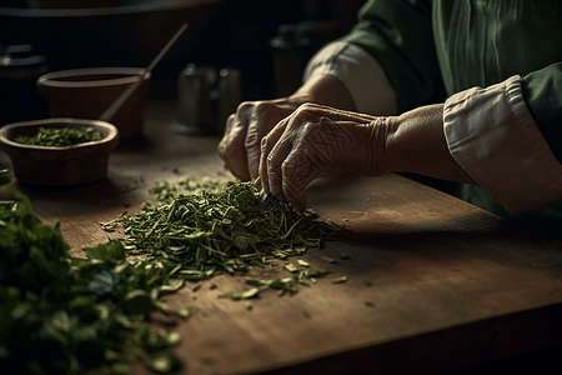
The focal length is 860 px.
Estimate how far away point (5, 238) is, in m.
0.629
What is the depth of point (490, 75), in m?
0.861
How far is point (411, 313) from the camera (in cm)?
63.3
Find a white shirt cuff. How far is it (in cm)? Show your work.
Location: (355, 76)
Endpoints: (320, 50), (395, 106)
Size in the image = sqrt((395 - 320)^2 + (106 - 50)^2) = 94 px
Real size: about 10.6 cm
Depth = focal length * real size / size in the image = 860 * 10.6 / 94 = 97.0 cm
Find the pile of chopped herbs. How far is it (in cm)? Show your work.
Location: (221, 233)
Endpoints: (106, 223), (334, 238)
Size in the image = sqrt((334 - 106)^2 + (238 - 223)^2) = 228 px
Real size: about 19.8 cm
Depth = focal length * real size / size in the image = 860 * 19.8 / 228 = 74.7 cm
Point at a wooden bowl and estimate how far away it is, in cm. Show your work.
Location: (96, 95)
Endpoints: (38, 84), (144, 105)
Size in the image = sqrt((144 - 38)^2 + (105 - 84)^2) = 108 px
Real size: about 13.1 cm
Depth = focal length * real size / size in the image = 860 * 13.1 / 108 = 104.3 cm
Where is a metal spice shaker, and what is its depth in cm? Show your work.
Location: (227, 95)
Endpoints: (221, 134), (232, 69)
Size in the image = sqrt((232 - 221)^2 + (134 - 69)^2) = 66 px
Real size: about 8.5 cm
Depth = focal length * real size / size in the image = 860 * 8.5 / 66 = 110.8 cm
